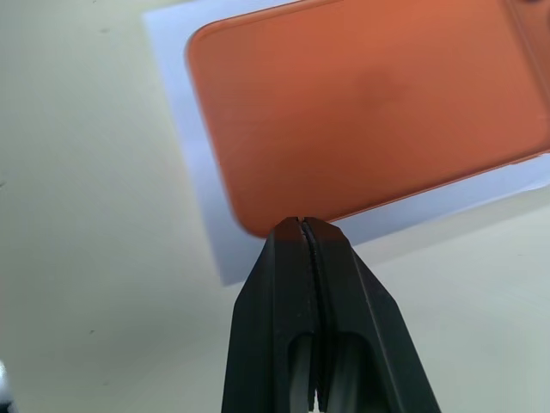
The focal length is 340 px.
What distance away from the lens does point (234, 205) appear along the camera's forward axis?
0.113 m

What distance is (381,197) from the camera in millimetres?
115

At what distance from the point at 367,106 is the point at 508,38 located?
0.081 meters

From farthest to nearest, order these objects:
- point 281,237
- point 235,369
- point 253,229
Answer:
point 253,229 > point 281,237 > point 235,369

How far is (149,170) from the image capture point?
0.125 m

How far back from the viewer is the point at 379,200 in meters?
0.115

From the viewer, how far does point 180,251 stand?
4.72 inches

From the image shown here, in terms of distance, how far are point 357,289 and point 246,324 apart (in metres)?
0.022

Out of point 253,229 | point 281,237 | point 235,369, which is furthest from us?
point 253,229

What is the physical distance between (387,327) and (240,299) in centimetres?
2.8

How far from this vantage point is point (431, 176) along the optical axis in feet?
0.399

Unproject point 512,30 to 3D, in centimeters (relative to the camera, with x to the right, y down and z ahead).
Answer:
(10.2, -7.4, 14.1)

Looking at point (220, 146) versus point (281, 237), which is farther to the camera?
point (220, 146)

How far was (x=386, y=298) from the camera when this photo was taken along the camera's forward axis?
0.217 feet

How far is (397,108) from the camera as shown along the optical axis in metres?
0.115

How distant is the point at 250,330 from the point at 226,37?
10.5 cm

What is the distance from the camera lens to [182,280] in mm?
118

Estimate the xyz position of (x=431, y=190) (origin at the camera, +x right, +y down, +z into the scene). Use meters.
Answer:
(0.058, -0.006, 0.122)

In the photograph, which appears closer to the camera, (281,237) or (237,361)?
(237,361)

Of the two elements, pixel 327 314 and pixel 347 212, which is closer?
pixel 327 314

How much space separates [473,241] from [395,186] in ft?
0.130

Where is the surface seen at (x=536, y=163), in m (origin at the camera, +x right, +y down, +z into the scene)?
(0.102, -0.017, 0.129)

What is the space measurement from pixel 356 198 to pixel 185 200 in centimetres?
6.0
